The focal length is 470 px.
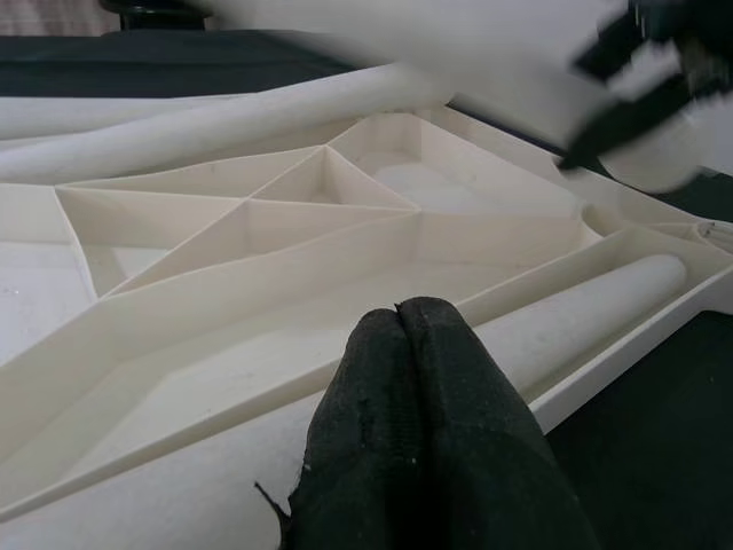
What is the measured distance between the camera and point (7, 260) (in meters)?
0.23

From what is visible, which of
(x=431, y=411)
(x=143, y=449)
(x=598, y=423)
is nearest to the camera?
(x=431, y=411)

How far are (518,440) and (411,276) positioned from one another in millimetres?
192

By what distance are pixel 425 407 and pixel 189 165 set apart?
28.6 centimetres

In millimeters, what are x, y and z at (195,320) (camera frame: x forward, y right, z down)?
(201, -77, 20)

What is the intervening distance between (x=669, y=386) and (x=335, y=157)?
0.770ft

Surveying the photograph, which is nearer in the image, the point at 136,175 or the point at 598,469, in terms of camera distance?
the point at 598,469

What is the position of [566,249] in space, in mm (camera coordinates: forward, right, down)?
(276, 113, -15)

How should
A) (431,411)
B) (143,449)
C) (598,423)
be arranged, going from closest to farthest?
(431,411)
(143,449)
(598,423)

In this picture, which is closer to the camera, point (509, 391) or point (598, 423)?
point (509, 391)

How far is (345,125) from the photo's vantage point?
14.31 inches

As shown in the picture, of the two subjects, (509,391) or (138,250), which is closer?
(509,391)

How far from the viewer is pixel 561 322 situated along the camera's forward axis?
0.656ft

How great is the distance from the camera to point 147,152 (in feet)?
0.94

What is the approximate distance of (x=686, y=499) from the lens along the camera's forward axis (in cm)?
18.7

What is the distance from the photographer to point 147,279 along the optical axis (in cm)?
19.9

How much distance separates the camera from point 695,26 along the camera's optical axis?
0.612 ft

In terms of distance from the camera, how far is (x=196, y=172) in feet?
0.93

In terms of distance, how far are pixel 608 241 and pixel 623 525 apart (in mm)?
151

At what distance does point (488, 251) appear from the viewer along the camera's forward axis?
270 millimetres

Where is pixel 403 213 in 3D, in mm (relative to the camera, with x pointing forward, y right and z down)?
(259, 16, -34)

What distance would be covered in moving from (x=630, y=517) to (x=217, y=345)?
0.582ft

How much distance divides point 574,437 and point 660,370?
0.07 m
